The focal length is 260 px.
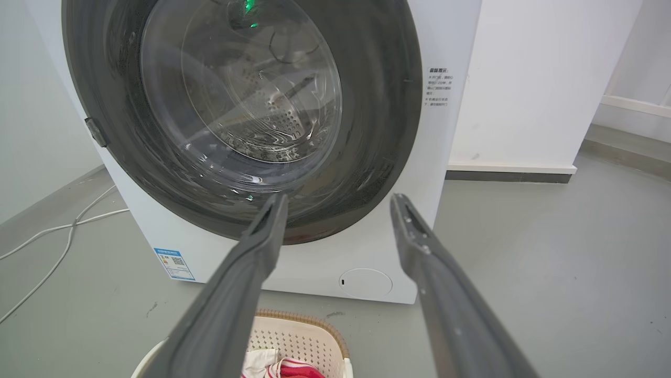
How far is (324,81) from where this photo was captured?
14.61 inches

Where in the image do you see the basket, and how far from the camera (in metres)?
[310, 336], 0.450 metres

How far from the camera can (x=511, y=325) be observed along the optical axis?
1.807 feet

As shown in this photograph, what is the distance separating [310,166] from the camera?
1.411 feet

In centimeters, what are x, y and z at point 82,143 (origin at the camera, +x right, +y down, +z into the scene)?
(-111.3, -19.0, 111.0)

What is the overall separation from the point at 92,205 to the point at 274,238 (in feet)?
4.570

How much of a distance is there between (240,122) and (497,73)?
83.3cm

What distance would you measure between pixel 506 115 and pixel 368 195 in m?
0.796

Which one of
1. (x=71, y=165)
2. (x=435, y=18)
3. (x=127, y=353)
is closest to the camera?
(x=435, y=18)

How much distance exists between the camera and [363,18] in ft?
0.912

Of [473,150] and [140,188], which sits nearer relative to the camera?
[140,188]

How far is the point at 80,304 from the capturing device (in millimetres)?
660

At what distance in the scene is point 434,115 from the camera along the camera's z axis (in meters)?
0.352

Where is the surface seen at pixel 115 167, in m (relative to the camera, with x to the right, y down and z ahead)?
(-0.413, -0.035, 0.480)

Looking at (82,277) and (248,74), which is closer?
(248,74)

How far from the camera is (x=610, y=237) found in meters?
0.748

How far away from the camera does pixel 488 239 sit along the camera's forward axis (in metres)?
0.780

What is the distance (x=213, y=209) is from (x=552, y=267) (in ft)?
2.792

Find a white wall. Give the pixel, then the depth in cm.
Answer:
(523,104), 87.1 cm
